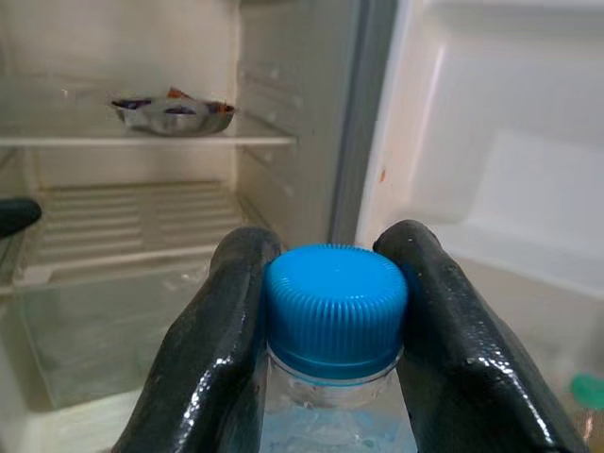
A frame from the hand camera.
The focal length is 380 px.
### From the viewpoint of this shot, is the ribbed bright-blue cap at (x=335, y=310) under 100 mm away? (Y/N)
Y

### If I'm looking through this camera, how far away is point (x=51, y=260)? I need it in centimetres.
47.9 cm

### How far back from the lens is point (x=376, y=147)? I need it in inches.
13.3 in

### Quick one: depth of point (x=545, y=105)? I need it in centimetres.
30.8 cm

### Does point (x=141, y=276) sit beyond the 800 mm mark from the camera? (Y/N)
N

